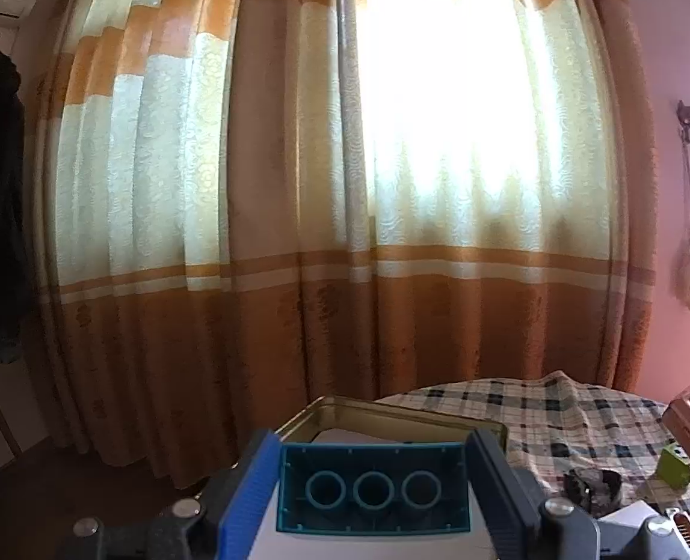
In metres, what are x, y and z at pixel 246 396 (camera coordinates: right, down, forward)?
(-0.221, 0.251, 0.768)

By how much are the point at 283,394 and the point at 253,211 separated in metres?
0.41

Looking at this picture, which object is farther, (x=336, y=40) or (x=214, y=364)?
(x=214, y=364)

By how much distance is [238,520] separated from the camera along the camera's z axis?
2.81 inches

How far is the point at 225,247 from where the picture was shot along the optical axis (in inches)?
30.35

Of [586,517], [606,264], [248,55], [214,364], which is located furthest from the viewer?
[214,364]

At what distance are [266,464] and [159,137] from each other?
1068 millimetres

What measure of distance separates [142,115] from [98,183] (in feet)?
0.91

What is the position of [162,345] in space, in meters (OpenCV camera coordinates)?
(-0.521, 0.168, 0.945)

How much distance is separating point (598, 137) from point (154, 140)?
1.10 m

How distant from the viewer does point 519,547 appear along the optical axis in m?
0.06

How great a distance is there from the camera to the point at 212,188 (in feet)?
2.79

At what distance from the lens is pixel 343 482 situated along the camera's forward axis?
4.10 inches

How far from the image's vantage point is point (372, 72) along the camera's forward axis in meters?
0.74

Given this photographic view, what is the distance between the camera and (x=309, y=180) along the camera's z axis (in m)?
0.80

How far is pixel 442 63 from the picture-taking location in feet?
2.30

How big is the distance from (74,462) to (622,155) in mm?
2051

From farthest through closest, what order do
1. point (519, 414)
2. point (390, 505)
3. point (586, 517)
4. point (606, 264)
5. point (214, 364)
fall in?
point (214, 364), point (606, 264), point (519, 414), point (390, 505), point (586, 517)

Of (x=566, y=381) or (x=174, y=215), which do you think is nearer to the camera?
(x=566, y=381)

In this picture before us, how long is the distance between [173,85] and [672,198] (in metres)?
1.40

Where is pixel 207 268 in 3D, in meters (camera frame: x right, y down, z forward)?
(-0.341, -0.036, 0.872)

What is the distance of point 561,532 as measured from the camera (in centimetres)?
5.3

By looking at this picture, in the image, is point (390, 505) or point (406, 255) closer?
point (390, 505)
